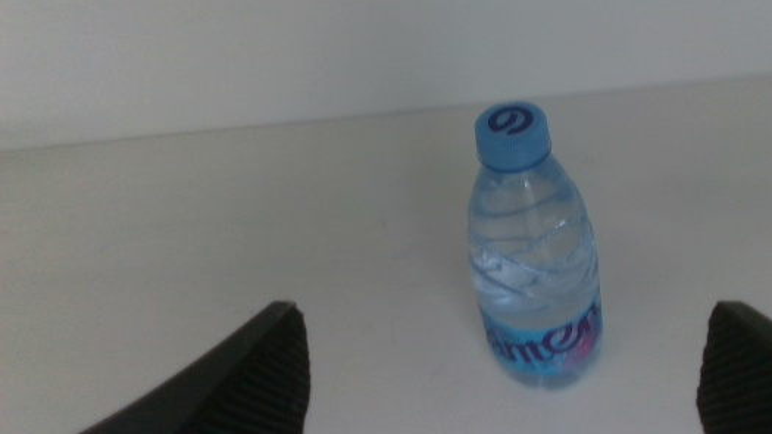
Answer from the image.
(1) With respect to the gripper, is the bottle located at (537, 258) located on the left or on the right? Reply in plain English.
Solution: The bottle located at (537, 258) lies to the gripper's right.
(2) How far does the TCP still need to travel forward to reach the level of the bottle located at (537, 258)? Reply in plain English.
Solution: Along where the gripper points, the separation between its tips and the bottle located at (537, 258) is 16.0 cm.
